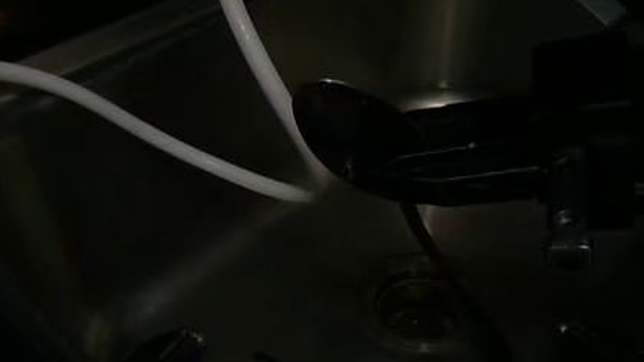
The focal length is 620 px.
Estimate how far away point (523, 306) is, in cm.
48.9
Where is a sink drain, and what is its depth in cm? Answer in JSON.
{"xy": [414, 310], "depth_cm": 49.2}
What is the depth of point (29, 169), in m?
0.366
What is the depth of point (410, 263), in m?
0.522
